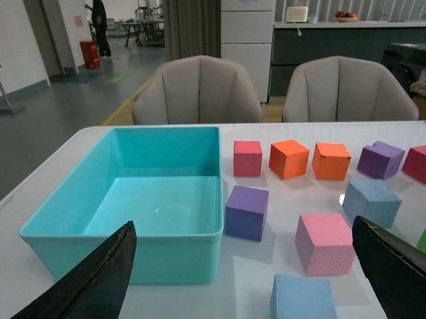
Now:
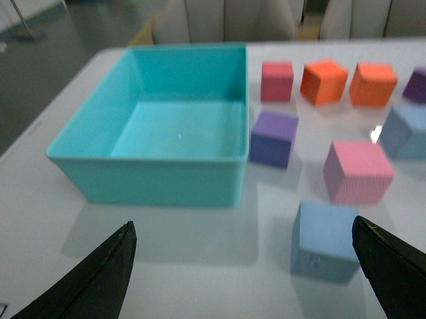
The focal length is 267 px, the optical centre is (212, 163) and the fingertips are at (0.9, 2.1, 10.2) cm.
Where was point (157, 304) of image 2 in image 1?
out of view
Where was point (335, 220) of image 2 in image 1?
[310, 292]
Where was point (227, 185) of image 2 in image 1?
[204, 261]
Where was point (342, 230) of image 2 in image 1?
[316, 303]
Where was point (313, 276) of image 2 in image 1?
out of view
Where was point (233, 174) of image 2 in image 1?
[209, 249]
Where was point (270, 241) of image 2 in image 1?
[248, 318]
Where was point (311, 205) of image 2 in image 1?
[285, 278]
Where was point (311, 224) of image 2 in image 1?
[286, 298]
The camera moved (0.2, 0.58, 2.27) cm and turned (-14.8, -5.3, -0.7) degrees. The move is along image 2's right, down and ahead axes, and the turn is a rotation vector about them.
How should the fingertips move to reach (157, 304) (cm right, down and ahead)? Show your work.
Same point in image 1: out of view, so can't triangulate
Depth ≈ 28.2 cm
Right of the camera ≈ -5.9 cm
Down from the camera ≈ 15.1 cm
Offset = (right, down, depth) - fingertips = (-5.9, 15.1, 28.2) - (0.9, 2.1, 10.2) = (-6.8, 13.0, 18.0) cm
If I closed now, would that point be between the fingertips? no
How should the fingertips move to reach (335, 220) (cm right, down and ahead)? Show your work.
Same point in image 1: (310, 292)
Lens distortion: small
Without the rotation = (310, 292) rotated by (14.8, 5.3, 0.7) degrees = (328, 219)
Shift in x = 328 - 335 = -7 px, too small to triangulate
Depth ≈ 26.8 cm
Right of the camera ≈ 12.5 cm
Down from the camera ≈ 5.8 cm
Offset = (right, down, depth) - fingertips = (12.5, 5.8, 26.8) - (0.9, 2.1, 10.2) = (11.6, 3.7, 16.6) cm
If I closed now, would that point be between the fingertips? no
